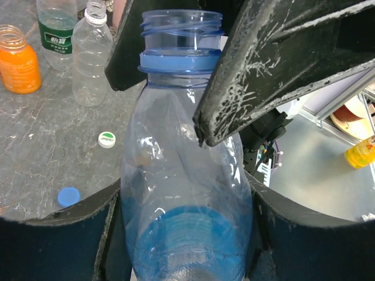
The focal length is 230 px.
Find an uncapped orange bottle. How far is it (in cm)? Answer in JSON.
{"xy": [19, 59], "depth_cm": 38.7}
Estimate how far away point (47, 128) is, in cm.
42.4
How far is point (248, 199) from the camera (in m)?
0.093
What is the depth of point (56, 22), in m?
0.414
